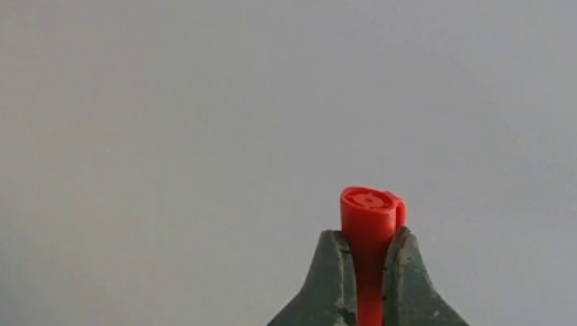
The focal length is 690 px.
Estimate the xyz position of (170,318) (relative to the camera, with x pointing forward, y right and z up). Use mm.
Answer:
(865, -140, -190)

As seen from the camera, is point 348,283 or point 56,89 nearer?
point 348,283

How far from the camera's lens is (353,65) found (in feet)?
2.88

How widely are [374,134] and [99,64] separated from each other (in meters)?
0.36

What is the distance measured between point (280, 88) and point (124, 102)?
0.20 metres

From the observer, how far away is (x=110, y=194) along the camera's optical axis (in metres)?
0.88

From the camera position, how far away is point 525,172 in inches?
33.62

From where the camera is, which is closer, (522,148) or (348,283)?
(348,283)

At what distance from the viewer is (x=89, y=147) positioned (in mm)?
887

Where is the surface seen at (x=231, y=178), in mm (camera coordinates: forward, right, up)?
(874, -68, -20)

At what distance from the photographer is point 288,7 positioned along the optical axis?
2.911 ft

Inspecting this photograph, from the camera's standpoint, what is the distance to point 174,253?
0.87 meters

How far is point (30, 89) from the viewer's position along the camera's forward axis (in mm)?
897

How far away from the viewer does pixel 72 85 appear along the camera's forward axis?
89.4 cm

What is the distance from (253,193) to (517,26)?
15.90 inches

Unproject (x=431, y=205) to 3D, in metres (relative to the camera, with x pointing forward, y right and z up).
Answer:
(0.858, 0.183, -0.054)

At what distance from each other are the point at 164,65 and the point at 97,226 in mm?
215

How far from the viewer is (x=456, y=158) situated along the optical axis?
0.86 meters

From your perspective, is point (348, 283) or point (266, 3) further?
point (266, 3)

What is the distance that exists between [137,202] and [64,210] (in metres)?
0.09

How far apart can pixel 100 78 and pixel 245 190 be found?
0.752 ft
